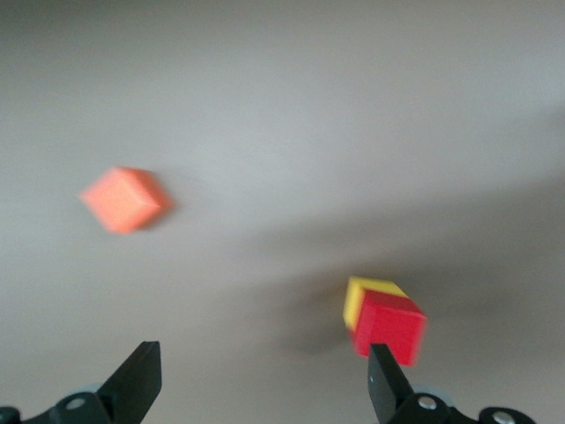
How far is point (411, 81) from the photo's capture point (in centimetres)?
36.9

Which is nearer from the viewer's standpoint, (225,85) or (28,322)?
(225,85)

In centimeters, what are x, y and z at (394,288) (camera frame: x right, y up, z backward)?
(11.7, -8.0, -36.5)

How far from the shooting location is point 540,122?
36.6cm

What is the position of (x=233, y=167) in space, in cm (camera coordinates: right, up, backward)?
(-5.3, 4.9, -38.7)

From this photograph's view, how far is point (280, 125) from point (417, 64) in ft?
0.516

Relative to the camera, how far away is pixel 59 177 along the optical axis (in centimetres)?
39.9

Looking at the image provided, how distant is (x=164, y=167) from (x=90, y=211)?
0.328 ft

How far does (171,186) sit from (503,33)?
15.15 inches

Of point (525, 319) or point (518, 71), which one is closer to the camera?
point (518, 71)

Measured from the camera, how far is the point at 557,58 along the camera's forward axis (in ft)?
1.179

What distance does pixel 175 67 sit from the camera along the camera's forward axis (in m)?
0.381

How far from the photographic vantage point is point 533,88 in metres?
0.363

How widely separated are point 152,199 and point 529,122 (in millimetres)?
399

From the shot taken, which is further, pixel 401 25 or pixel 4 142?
pixel 4 142

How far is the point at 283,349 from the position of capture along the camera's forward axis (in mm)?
405

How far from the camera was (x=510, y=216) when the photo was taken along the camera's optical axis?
1.236ft

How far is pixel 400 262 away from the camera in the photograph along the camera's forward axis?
0.388 meters

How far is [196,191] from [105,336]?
0.673 ft

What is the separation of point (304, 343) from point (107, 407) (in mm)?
314

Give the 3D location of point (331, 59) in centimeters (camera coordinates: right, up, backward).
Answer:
(5.1, 16.0, -37.2)
